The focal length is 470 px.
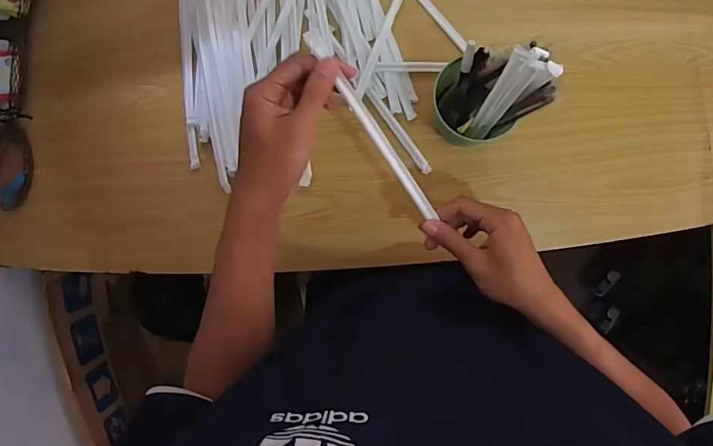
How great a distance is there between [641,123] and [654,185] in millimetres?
85

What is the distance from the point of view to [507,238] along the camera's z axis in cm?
40.2

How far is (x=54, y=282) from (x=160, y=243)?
33.8 centimetres

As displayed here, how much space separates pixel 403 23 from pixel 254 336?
0.401 metres

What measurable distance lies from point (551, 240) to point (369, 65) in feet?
1.030

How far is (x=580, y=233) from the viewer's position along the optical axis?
550mm

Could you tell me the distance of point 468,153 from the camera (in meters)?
0.552

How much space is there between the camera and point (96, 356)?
84.4cm

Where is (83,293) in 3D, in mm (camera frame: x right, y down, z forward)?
(-552, 157, 818)

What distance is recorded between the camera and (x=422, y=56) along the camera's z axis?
1.768ft

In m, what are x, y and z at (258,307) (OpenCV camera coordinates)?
(-0.087, 0.074, 0.401)

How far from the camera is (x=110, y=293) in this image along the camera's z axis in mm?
909

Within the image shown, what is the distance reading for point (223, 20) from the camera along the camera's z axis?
54.2 cm

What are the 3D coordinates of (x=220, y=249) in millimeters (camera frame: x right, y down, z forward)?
(-117, 25, 391)

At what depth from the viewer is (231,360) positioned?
384mm

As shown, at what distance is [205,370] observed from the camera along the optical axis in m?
0.390

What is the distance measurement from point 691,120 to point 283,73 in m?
0.534

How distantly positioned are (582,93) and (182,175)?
0.536 metres
